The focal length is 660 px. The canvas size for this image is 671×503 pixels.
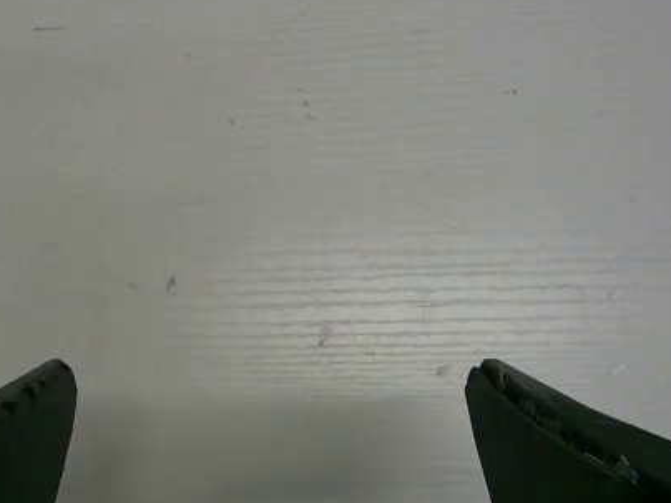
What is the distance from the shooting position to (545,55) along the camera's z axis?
23.8 cm

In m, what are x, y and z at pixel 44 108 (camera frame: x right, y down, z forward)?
(-0.101, -0.050, 0.220)

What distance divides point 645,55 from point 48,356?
0.228m

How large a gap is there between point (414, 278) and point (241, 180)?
0.066m

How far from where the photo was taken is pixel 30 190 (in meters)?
0.215

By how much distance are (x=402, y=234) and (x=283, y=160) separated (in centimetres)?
4.7

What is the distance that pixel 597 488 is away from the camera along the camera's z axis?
9.4cm

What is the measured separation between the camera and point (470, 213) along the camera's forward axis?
22.6cm

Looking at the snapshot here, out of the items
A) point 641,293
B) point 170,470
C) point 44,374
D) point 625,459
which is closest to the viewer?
point 625,459

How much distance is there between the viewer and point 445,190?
8.92 inches

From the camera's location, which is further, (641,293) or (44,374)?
(641,293)

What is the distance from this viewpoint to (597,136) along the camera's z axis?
23.4cm

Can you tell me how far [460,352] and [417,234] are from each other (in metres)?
0.041

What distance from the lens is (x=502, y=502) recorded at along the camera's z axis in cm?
13.1

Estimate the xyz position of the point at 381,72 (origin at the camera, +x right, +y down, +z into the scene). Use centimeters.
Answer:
(1.5, -6.2, 23.3)

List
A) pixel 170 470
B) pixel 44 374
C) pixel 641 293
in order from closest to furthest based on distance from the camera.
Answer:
pixel 44 374 → pixel 170 470 → pixel 641 293

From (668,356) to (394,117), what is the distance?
0.119m

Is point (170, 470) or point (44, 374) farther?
point (170, 470)

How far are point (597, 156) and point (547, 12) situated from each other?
0.055 meters

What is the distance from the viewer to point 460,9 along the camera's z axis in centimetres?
24.0

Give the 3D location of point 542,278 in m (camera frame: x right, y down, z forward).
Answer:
(0.068, 0.009, 0.223)

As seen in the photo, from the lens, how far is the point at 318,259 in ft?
0.716
